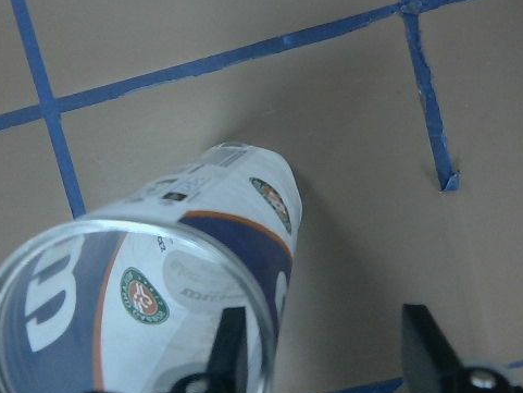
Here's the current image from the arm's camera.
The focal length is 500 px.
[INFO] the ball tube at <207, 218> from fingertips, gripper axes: 4.0cm to the left, 3.3cm up, 2.4cm forward.
